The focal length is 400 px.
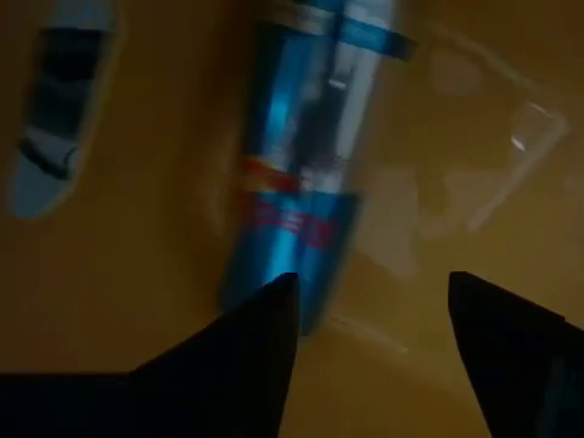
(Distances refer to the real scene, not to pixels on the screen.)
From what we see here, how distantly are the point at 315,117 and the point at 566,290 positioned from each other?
0.15 meters

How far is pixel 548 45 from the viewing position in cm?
13.9

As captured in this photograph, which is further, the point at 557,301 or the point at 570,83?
the point at 557,301

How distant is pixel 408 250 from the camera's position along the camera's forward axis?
18.4cm

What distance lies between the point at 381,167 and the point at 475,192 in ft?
0.14

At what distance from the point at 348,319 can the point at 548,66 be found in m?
0.15

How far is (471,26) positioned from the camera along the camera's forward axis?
0.14 m

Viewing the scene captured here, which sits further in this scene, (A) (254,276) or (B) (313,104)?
(A) (254,276)

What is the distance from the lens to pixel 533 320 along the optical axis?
0.07 meters

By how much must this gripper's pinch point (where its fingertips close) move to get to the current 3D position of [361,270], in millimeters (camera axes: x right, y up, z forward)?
(13, -6, 85)

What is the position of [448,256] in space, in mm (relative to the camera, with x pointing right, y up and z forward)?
(75, -18, 181)

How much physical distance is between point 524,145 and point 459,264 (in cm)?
6.2

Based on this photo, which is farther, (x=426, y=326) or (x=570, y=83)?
(x=426, y=326)

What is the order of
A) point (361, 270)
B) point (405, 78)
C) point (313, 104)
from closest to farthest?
1. point (313, 104)
2. point (405, 78)
3. point (361, 270)

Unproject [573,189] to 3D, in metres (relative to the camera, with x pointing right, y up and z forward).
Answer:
(0.121, 0.013, 0.157)

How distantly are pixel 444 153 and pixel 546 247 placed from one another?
66 mm

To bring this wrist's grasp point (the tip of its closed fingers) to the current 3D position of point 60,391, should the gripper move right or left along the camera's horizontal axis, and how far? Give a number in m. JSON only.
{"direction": "left", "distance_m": 0.043}

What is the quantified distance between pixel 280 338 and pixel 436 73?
0.12 metres

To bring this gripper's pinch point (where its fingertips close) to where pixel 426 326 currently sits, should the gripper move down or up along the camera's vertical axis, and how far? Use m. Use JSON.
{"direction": "down", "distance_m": 0.036}

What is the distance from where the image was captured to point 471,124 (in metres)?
0.16

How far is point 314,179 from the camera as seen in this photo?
0.469 feet

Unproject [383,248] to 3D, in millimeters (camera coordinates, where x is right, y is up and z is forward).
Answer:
(44, -14, 186)

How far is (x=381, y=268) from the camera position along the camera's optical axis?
190 millimetres

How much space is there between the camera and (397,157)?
169mm

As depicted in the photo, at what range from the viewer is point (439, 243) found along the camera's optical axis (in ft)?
0.59

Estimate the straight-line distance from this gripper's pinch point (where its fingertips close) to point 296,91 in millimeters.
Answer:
70

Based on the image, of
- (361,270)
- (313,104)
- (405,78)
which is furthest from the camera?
(361,270)
